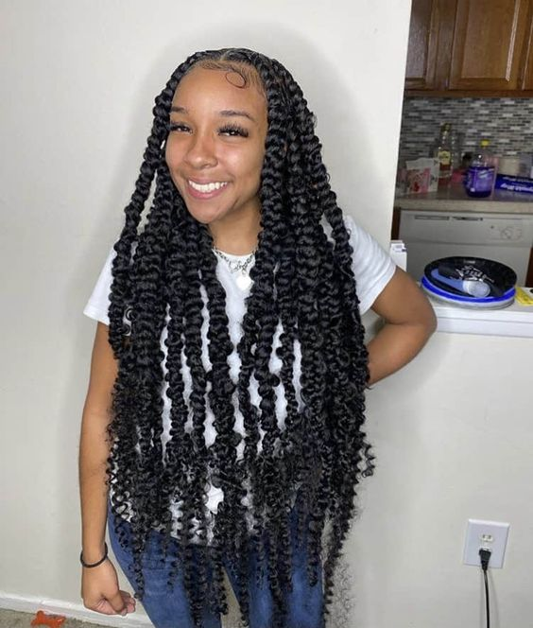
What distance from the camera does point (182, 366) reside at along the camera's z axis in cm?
83

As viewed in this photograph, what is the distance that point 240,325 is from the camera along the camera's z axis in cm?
82

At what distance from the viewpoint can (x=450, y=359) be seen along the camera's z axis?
42.2 inches

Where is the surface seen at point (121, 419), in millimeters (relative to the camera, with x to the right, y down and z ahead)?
(-220, 159, 876)

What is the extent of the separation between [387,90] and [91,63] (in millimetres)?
483

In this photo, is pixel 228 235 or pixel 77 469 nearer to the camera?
pixel 228 235

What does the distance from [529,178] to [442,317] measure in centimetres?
206

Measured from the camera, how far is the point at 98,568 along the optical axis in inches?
37.8

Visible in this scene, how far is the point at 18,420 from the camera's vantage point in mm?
1263

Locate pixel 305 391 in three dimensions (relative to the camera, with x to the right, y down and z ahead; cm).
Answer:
(6, 11, 84)

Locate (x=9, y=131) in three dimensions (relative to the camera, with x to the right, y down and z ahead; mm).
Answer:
(-449, -318, 1013)

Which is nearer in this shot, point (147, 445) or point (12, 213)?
point (147, 445)

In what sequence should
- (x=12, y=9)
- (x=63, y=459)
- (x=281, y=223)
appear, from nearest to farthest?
(x=281, y=223) → (x=12, y=9) → (x=63, y=459)

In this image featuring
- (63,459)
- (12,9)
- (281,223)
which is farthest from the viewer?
(63,459)

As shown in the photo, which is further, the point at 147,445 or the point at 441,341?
the point at 441,341

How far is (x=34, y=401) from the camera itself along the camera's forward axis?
124 cm

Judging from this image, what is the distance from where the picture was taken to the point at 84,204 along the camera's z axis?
1.04 metres

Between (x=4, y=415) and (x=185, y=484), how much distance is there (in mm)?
595

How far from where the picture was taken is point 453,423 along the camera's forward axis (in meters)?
1.12

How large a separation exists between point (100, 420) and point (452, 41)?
2.40m

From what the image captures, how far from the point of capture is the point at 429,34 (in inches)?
101

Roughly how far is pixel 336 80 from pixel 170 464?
647mm

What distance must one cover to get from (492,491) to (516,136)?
221cm
